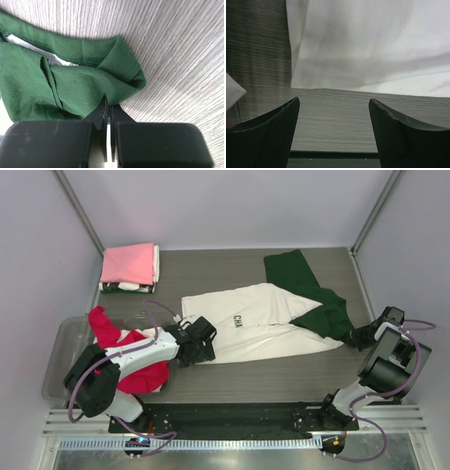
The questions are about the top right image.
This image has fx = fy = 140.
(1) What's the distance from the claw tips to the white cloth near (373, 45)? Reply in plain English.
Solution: The gap between the jaw tips and the white cloth near (373, 45) is about 7.7 centimetres.
